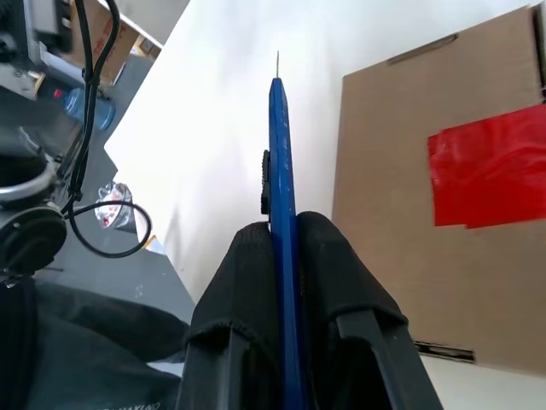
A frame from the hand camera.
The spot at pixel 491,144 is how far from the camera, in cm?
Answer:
14.2
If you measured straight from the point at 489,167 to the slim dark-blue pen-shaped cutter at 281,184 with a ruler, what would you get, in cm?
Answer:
10.6
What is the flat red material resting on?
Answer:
It is resting on the brown cardboard.
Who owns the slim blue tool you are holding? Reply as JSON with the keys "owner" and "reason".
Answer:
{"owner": null, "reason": "The photo can't show who owns the tool."}
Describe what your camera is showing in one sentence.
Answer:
My black gripper is holding a slim blue tool with a thin tip over a white surface, with a piece of cardboard bearing red material on the right and cables and other equipment on the left.
